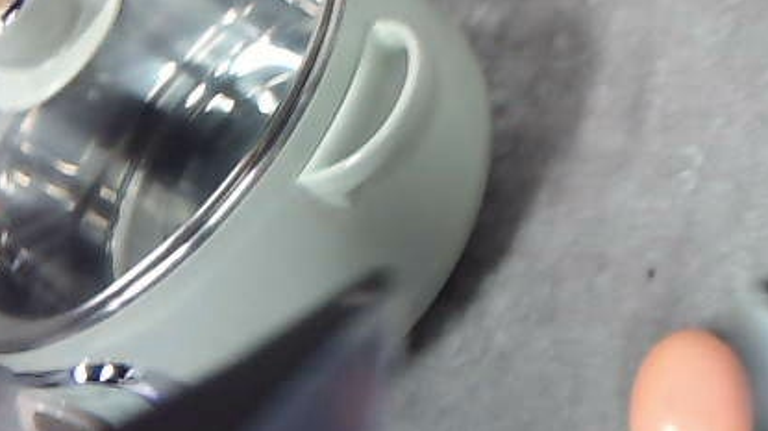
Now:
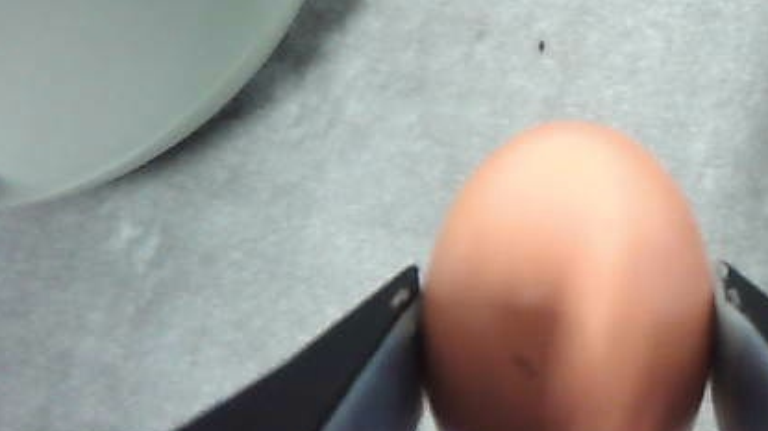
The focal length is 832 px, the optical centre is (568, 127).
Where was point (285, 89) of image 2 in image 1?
[450, 325]
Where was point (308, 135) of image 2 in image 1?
[465, 363]
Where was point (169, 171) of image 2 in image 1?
hidden
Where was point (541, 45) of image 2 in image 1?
[650, 272]
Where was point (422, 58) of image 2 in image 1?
[555, 291]
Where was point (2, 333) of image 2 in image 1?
out of view
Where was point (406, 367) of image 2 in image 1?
on the gripper
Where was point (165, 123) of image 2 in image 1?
hidden
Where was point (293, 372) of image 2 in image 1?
on the gripper
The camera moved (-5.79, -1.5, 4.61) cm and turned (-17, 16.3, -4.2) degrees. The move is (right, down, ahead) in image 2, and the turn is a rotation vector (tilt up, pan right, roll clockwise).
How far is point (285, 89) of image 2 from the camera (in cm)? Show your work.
Match in image 1: (450, 325)
Lens distortion: small
Corrected for the turn = (450, 325) rotated by (17, -16.3, 4.2) degrees = (190, 60)
Parallax in x = 190 − 285 = -95 px
Pixels from centre = 190 − 568 = -378 px
Depth = (focal length × move right − pixels from centre × move ahead) / parallax = (832 × (-5.79) − (-378) × 4.61) / (-95) = (-4817.28 − (-1742.58)) / (-95) = -3074.7 / (-95) = 32.4 cm
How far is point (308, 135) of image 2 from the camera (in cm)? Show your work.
Match in image 1: (465, 363)
Lens distortion: small
Corrected for the turn = (465, 363) rotated by (17, -16.3, 4.2) degrees = (207, 100)
Parallax in x = 207 − 308 = -101 px
Pixels from centre = 207 − 568 = -361 px
Depth = (focal length × move right − pixels from centre × move ahead) / parallax = (832 × (-5.79) − (-361) × 4.61) / (-101) = (-4817.28 − (-1664.21)) / (-101) = -3153.07 / (-101) = 31.2 cm
